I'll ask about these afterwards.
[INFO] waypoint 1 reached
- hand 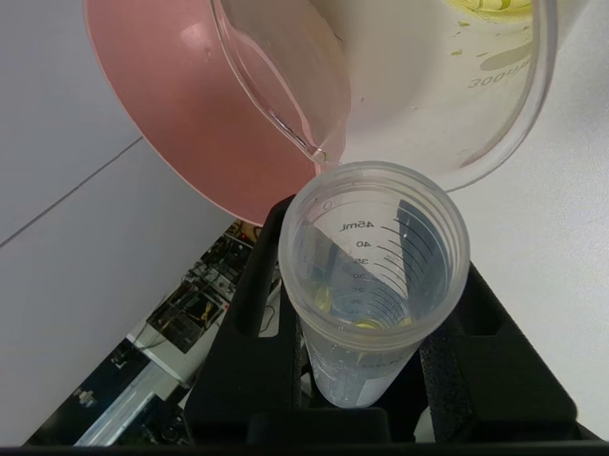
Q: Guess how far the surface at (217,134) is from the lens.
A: roughly 0.274m
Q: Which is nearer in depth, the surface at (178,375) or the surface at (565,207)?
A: the surface at (565,207)
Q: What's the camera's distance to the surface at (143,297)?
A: roughly 0.641m
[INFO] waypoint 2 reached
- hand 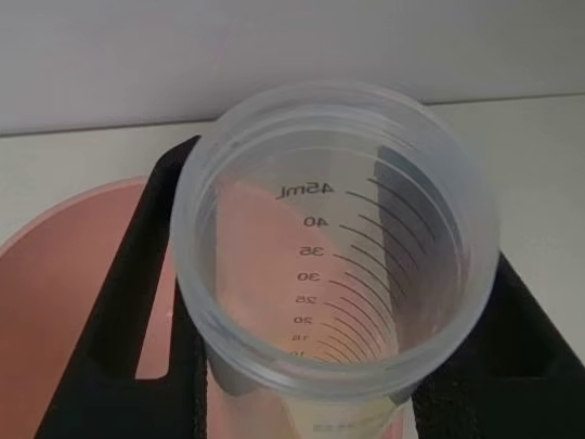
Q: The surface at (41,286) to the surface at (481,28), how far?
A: roughly 0.204m
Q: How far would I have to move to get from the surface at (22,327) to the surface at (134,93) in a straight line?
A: roughly 0.117m
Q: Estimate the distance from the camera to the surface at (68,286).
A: roughly 0.263m
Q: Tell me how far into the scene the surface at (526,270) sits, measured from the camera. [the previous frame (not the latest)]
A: roughly 0.255m
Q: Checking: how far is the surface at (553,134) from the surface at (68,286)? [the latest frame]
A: roughly 0.235m
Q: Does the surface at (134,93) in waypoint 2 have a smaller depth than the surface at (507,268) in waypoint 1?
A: no
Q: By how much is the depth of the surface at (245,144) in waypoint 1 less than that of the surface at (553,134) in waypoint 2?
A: 0.071m
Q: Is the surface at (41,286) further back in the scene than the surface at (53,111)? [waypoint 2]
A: no
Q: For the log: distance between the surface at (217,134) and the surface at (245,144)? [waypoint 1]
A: roughly 0.019m
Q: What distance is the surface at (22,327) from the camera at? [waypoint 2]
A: roughly 0.252m
